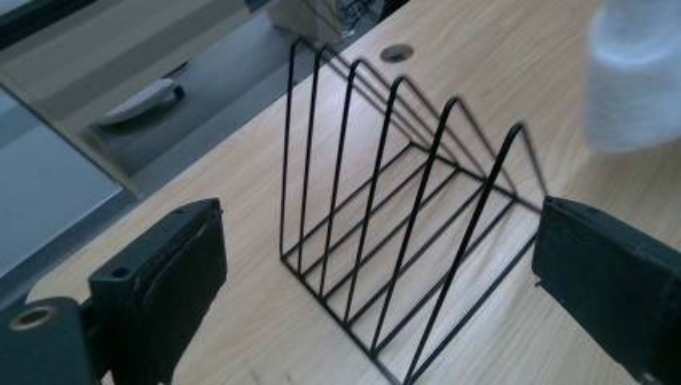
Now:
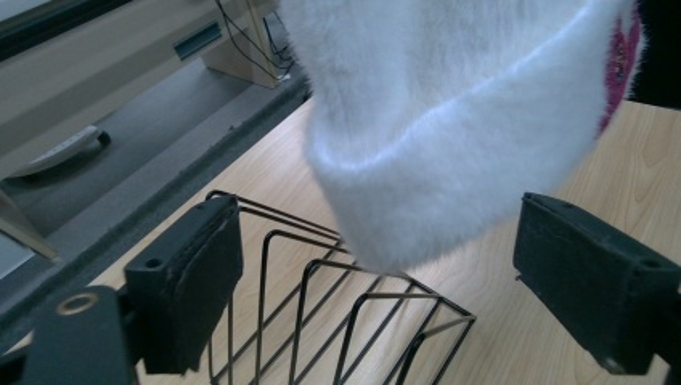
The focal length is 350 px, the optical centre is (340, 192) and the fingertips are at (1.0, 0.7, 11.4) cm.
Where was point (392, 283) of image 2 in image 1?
[461, 185]
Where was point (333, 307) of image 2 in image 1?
[400, 202]
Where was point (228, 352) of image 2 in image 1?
[300, 233]
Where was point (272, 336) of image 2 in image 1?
[342, 221]
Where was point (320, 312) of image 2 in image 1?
[388, 205]
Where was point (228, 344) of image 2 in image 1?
[300, 227]
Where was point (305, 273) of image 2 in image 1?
[376, 170]
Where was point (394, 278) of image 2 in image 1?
[465, 178]
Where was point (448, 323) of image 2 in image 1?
[523, 220]
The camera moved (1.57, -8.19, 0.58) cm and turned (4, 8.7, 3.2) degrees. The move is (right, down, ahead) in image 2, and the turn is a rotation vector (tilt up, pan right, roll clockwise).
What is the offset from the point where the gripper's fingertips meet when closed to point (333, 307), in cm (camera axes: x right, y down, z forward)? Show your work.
Same point in image 1: (400, 202)
Lens distortion: small
Without the rotation = (400, 202) rotated by (-4, -8.7, -3.2) degrees = (348, 224)
Shift in y = 224 - 307 = -83 px
Pixels from centre = 224 - 192 = 32 px
Depth = (focal length × move down - pixels from centre × move ahead) / shift = (350 × (-8.19) - 32 × 0.58) / (-83) = (-2866.5 - 18.56) / (-83) = -2885.06 / (-83) = 34.8 cm
Right of the camera = (x - centre x) × depth / focal length = (333 - 340) × 34.8 / 350 = -0.7 cm
Down from the camera = (y - centre y) × depth / focal length = (307 - 192) × 34.8 / 350 = 11.4 cm
Offset = (right, down, depth) - fingertips = (-0.7, 11.4, 34.8) - (1.0, 0.7, 11.4) = (-1.7, 10.7, 23.4) cm
Between the fingers? no
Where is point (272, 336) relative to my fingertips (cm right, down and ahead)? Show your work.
Same point in image 1: (342, 221)
Lens distortion: small
Without the rotation = (342, 221) rotated by (-4, -8.7, -3.2) degrees = (291, 248)
Shift in y = 248 - 336 = -88 px
Pixels from centre = 248 - 192 = 56 px
Depth = (focal length × move down - pixels from centre × move ahead) / shift = (350 × (-8.19) - 56 × 0.58) / (-88) = (-2866.5 - 32.48) / (-88) = -2898.98 / (-88) = 32.9 cm
Right of the camera = (x - centre x) × depth / focal length = (272 - 340) × 32.9 / 350 = -6.4 cm
Down from the camera = (y - centre y) × depth / focal length = (336 - 192) × 32.9 / 350 = 13.5 cm
Offset = (right, down, depth) - fingertips = (-6.4, 13.5, 32.9) - (1.0, 0.7, 11.4) = (-7.4, 12.8, 21.5) cm
Between the fingers? no
